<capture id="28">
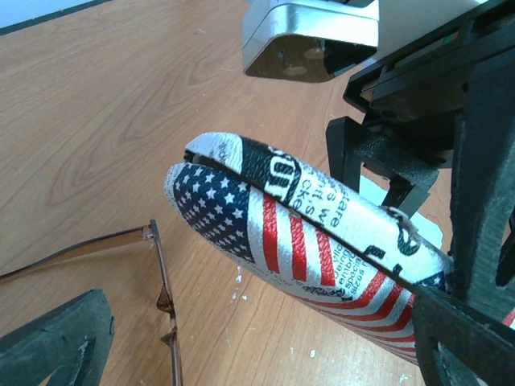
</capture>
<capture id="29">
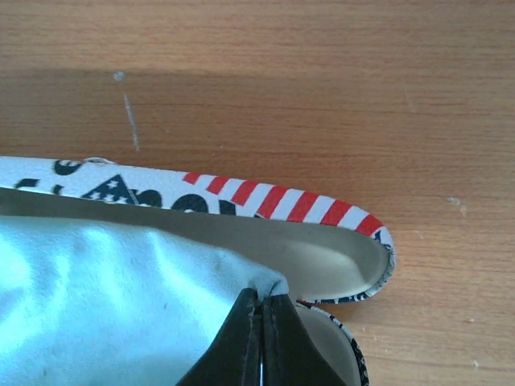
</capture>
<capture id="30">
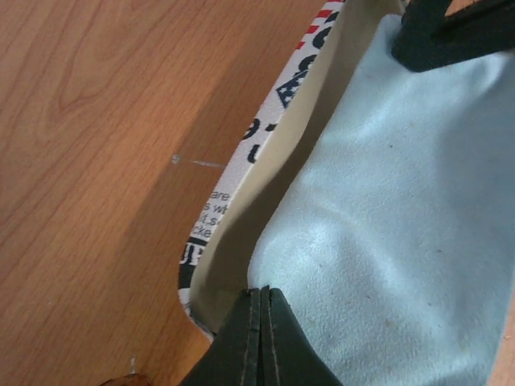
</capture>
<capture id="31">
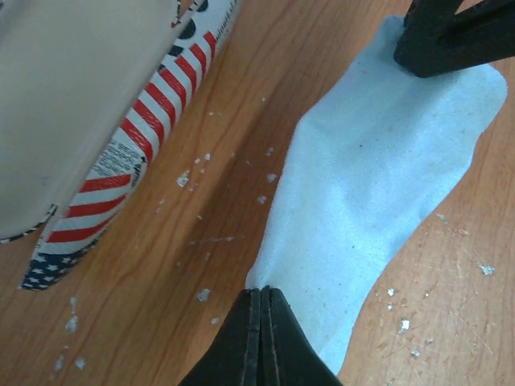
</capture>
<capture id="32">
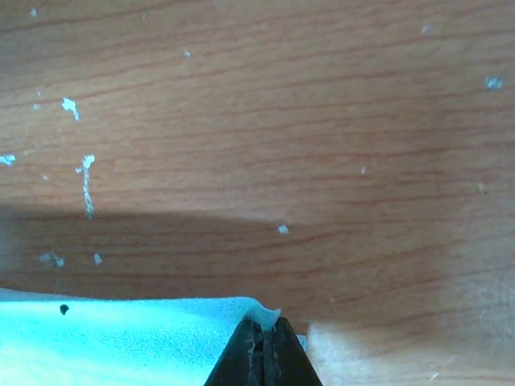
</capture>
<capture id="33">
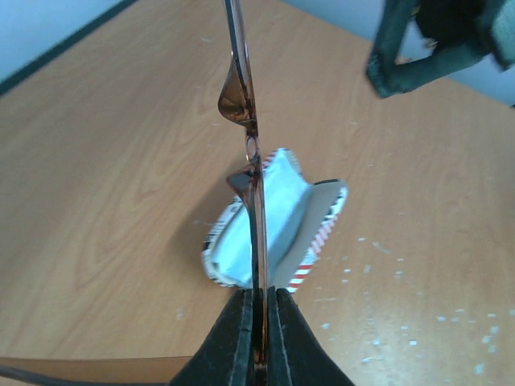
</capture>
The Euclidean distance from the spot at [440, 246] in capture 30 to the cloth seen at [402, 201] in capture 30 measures 0.8 in.
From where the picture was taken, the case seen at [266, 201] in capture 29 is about 3.2 in away.
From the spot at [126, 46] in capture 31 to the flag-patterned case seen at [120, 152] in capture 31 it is 3.4 in.
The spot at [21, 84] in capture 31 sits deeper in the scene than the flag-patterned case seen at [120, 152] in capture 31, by 1.4 in.
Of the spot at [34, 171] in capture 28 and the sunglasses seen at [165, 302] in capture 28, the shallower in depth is the sunglasses seen at [165, 302] in capture 28.
